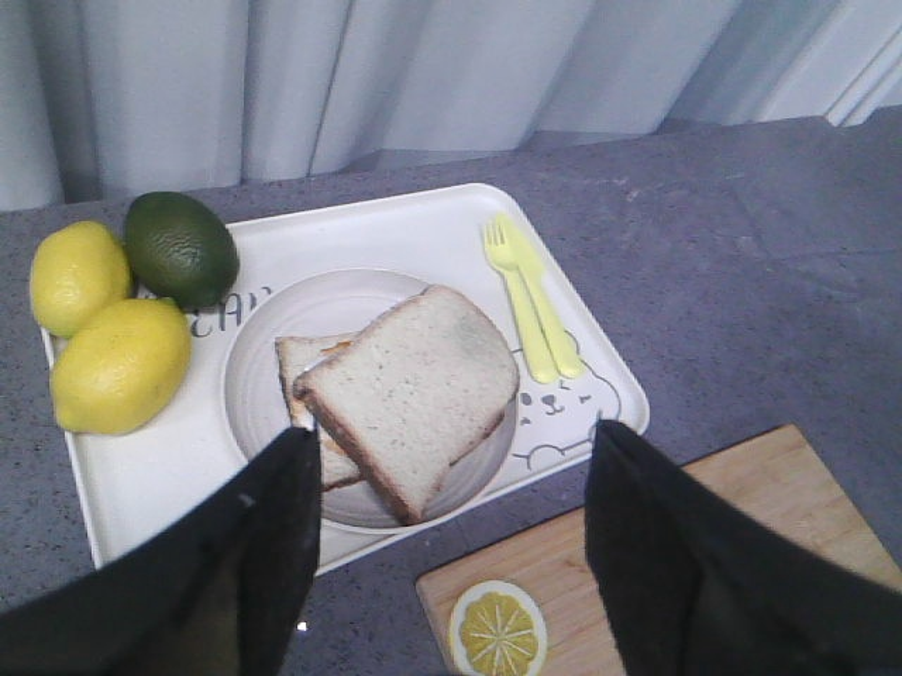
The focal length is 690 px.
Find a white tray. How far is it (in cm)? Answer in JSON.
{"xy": [138, 479], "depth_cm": 40.1}
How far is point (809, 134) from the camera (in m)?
0.84
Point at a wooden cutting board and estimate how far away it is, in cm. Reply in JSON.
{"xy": [771, 475], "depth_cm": 51.1}
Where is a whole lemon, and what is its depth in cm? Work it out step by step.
Position in the image: (120, 369)
Edge pixels: (120, 300), (120, 433)
Span in pixels = 433 - 300 = 133 px
Physical span ≈ 7.5 cm
Depth = focal length × physical span / span in pixels = 690 × 7.5 / 133 = 38.9 cm
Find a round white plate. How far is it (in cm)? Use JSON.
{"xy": [340, 302], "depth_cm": 52.1}
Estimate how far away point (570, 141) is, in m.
0.73
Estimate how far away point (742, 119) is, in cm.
81.1
